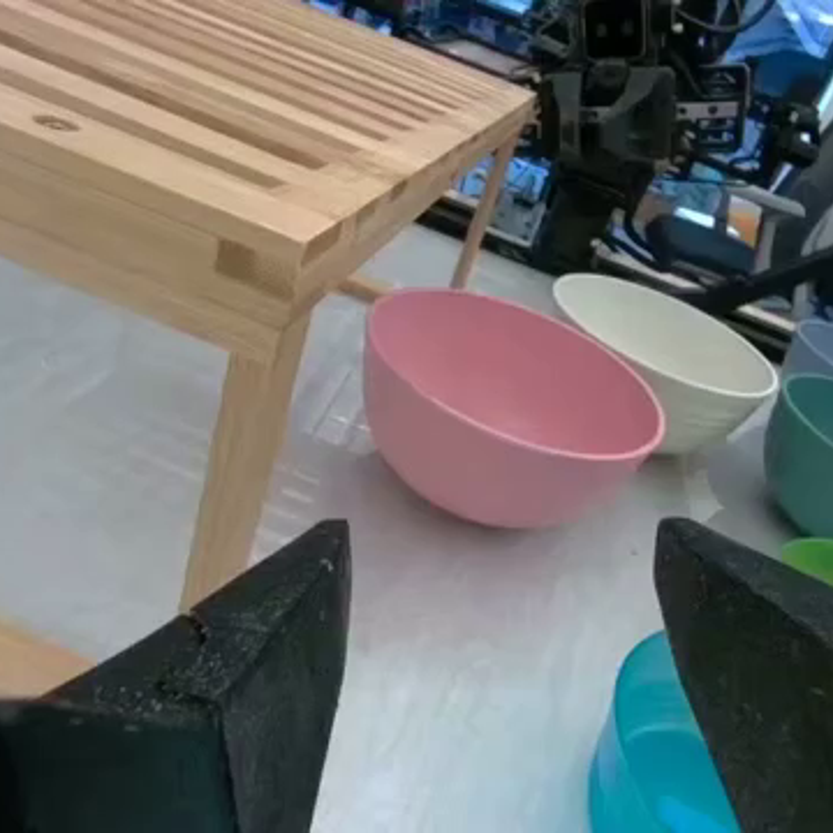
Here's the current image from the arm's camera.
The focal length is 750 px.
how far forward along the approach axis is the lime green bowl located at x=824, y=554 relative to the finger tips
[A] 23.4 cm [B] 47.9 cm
A
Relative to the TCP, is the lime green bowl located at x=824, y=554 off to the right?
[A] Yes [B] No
A
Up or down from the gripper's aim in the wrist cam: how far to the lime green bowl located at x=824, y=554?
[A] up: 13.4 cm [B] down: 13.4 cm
B
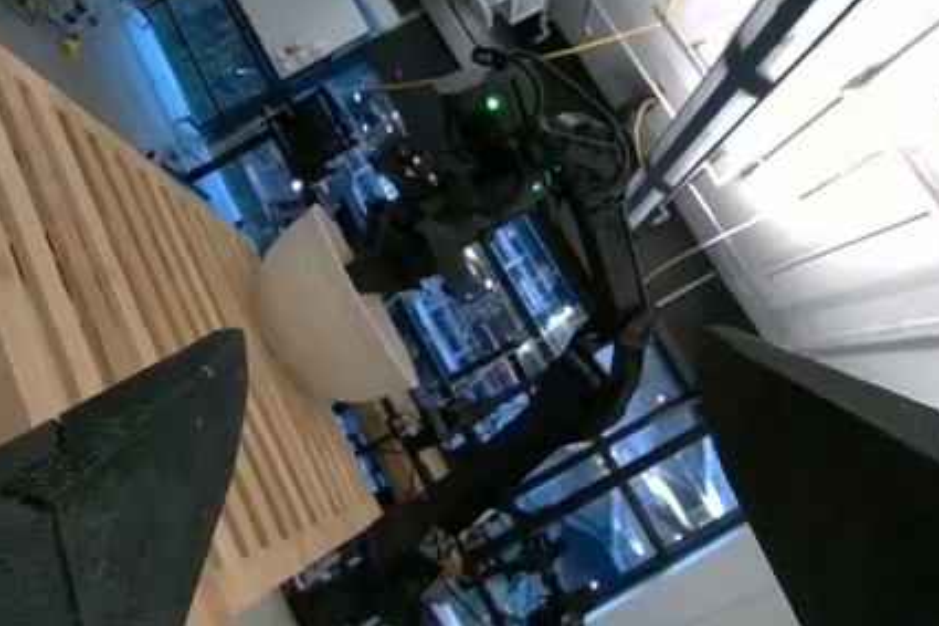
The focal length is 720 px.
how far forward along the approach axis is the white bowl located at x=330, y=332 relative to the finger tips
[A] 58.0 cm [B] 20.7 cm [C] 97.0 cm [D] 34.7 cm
D
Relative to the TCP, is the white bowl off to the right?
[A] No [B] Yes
A
